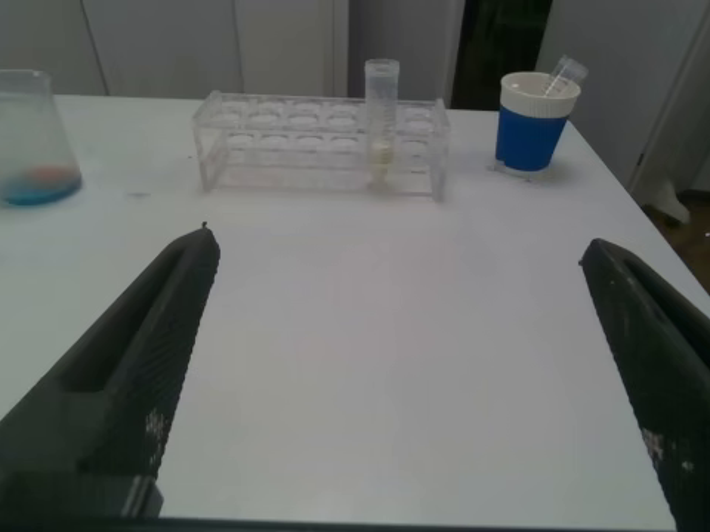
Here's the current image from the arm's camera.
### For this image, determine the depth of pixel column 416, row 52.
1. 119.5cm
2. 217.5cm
1. 119.5cm

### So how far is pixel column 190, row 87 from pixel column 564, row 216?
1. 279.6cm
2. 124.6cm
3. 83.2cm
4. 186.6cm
2. 124.6cm

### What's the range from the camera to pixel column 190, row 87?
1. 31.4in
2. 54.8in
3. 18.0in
2. 54.8in

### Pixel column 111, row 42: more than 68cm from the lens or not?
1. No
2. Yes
2. Yes

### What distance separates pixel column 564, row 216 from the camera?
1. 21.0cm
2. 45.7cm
2. 45.7cm

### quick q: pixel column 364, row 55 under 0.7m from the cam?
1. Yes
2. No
2. No

